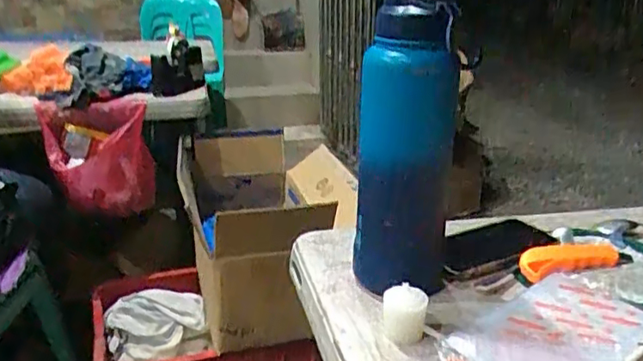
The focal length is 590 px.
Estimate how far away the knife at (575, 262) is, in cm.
64.3
